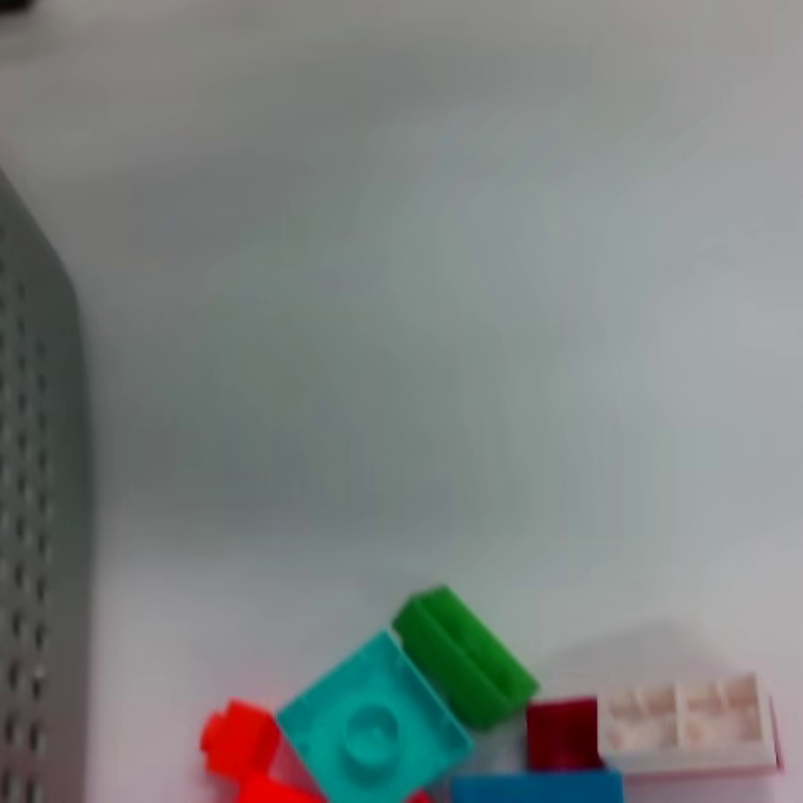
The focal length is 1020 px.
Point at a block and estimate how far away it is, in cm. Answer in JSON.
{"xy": [449, 643], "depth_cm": 21.8}
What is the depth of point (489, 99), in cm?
29.9
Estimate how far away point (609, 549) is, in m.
0.234
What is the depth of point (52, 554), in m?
0.223
